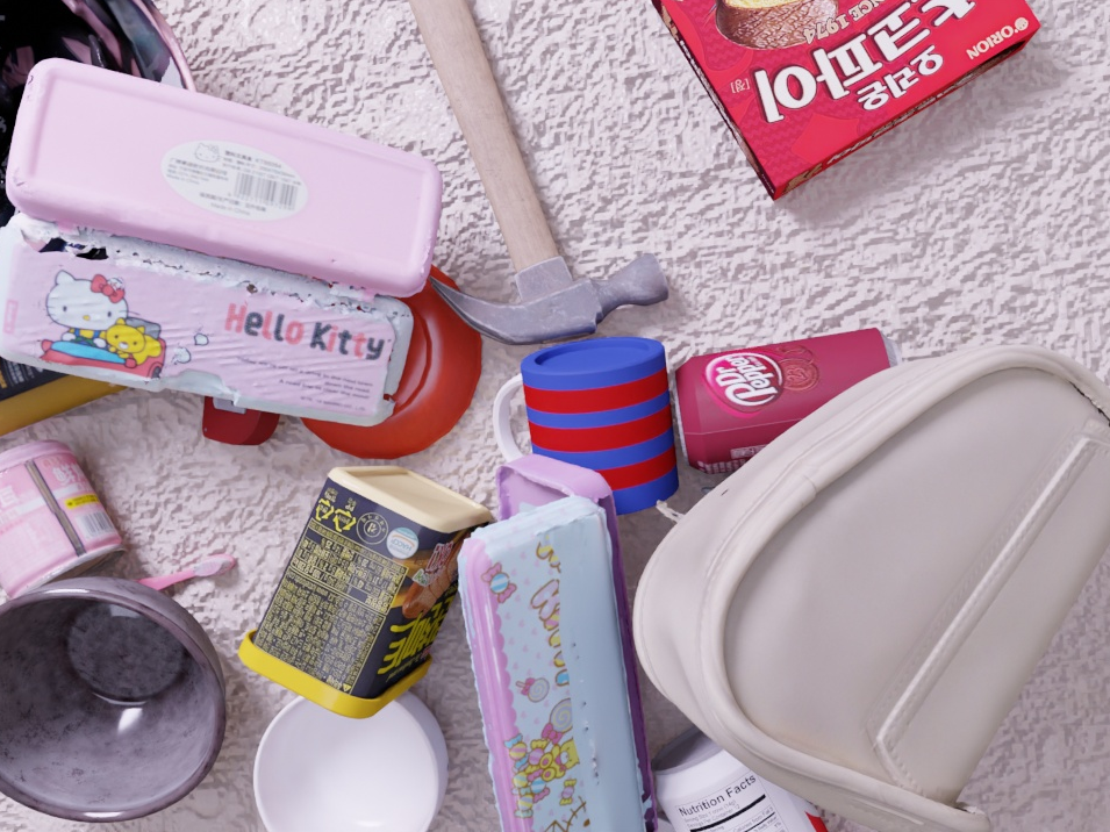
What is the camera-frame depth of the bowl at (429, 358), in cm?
60.3
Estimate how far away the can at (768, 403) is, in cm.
55.7
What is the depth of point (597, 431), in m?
0.53
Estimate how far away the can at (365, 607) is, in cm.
55.5
